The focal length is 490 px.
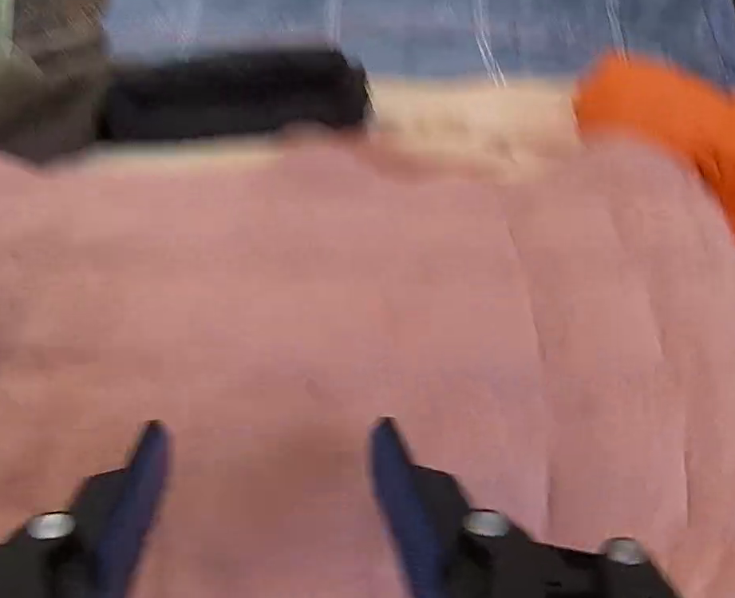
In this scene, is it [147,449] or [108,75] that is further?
[108,75]

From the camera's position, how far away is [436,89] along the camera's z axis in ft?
2.271

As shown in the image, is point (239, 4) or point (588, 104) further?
point (239, 4)

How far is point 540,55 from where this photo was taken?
85.3 cm

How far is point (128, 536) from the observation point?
0.076m

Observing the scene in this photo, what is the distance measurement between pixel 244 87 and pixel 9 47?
1.177 m

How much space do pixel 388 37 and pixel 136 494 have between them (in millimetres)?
980

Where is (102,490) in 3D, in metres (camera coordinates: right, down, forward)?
(-0.049, 0.037, 0.078)

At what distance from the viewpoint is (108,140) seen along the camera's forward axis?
42.0 centimetres

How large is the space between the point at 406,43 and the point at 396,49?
2.6cm

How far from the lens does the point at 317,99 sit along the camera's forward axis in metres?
0.433

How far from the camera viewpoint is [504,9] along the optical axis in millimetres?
865

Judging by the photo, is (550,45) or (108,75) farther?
(550,45)

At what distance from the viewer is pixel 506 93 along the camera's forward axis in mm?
650

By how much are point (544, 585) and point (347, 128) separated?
44.7 cm

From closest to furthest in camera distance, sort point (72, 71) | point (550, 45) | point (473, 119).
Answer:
1. point (72, 71)
2. point (473, 119)
3. point (550, 45)

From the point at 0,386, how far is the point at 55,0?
1335 mm

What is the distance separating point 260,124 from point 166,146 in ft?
0.295

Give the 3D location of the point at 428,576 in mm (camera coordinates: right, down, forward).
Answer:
(12, 46, 73)

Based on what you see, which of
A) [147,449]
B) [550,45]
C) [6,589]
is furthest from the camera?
[550,45]

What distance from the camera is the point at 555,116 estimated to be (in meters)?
0.585

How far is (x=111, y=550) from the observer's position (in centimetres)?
6.7

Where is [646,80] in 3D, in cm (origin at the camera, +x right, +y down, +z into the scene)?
(31.5, -23.1, 43.2)
